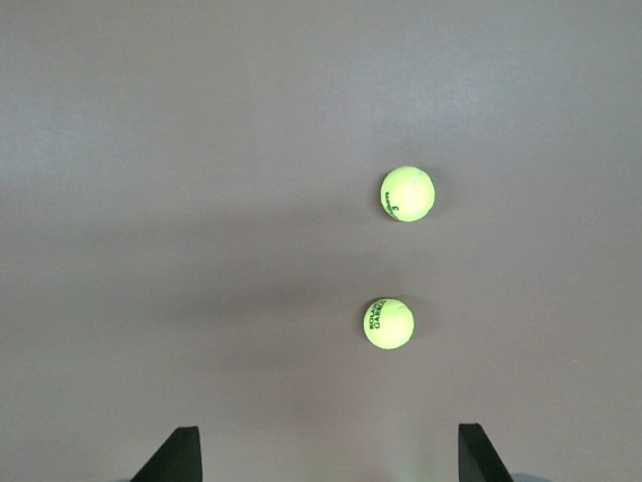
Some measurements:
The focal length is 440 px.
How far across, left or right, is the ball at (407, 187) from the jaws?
right 7.2 centimeters
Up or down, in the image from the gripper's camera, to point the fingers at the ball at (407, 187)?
up
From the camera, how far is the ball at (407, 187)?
52.1 centimeters
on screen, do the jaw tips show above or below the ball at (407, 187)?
below
